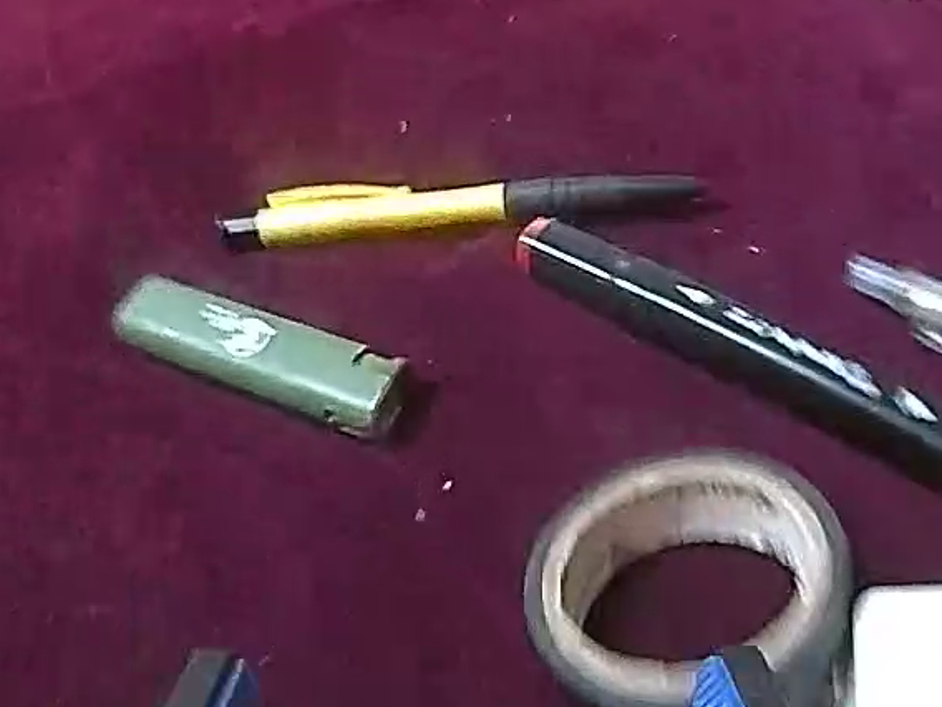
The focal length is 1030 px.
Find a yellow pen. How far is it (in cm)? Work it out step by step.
Location: (443, 211)
Edge pixels: (216, 225), (693, 179)
Apparent size = √((693 − 216)² + (225 − 179)²) = 479 px
Real size ≈ 12.6 cm
Distance from the camera = focal length × real size ÷ apparent size = 1030 × 12.6 ÷ 479 = 27.1 cm
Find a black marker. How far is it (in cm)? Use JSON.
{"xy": [808, 382], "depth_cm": 20.5}
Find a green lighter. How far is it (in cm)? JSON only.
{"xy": [261, 357], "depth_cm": 23.0}
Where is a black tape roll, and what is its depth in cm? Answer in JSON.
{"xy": [687, 581], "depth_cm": 19.5}
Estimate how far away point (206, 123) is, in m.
0.307
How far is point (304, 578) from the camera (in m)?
0.207
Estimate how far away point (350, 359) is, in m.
0.224
